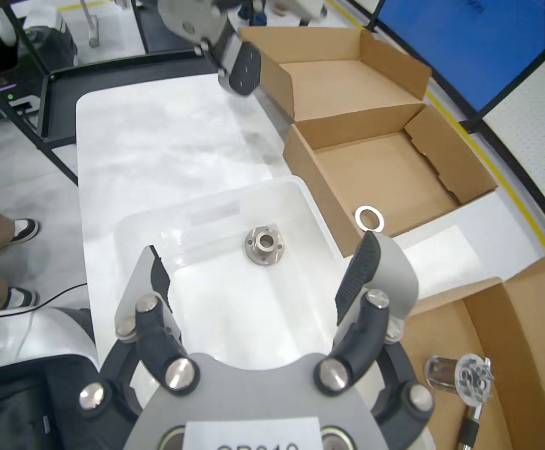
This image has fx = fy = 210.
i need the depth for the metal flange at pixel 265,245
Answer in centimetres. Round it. 29 centimetres
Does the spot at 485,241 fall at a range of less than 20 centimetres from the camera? no
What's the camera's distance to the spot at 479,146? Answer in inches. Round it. 59 inches
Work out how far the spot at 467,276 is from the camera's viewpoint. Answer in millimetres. 322 millimetres
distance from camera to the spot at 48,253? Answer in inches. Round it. 33 inches
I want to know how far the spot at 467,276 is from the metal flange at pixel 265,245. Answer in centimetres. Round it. 35 centimetres
